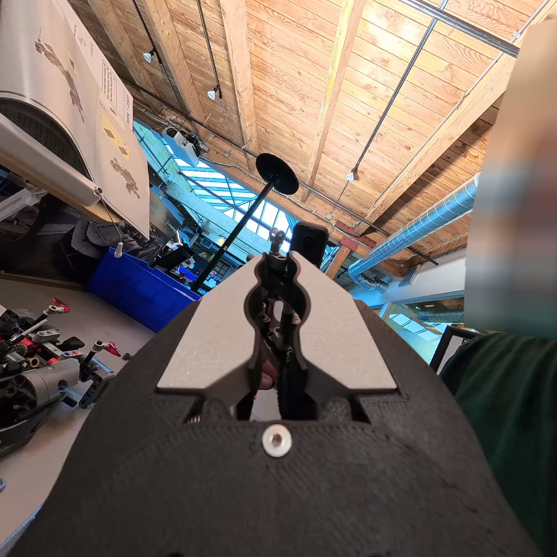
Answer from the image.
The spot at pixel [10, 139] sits 19.6cm from the camera.
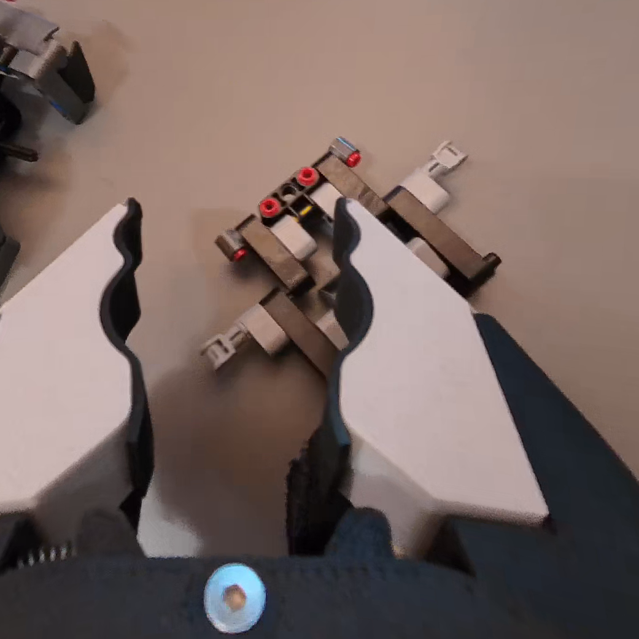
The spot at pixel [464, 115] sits 17.9cm from the camera.
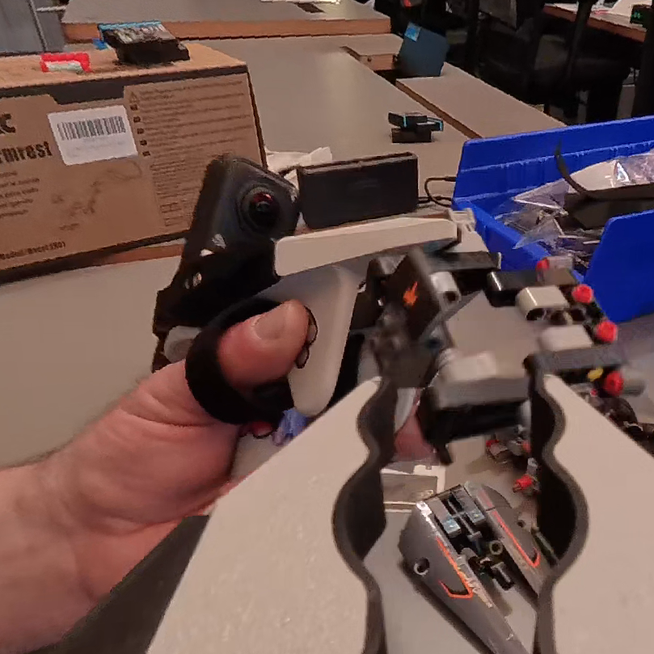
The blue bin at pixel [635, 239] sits 47.9cm from the camera.
